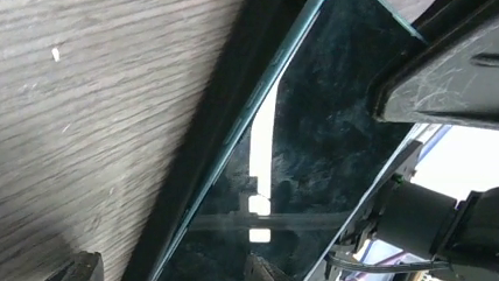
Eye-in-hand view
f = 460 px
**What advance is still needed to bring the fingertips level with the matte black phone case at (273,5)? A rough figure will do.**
3in in the pointing direction.

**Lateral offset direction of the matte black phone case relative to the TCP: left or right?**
That's right.

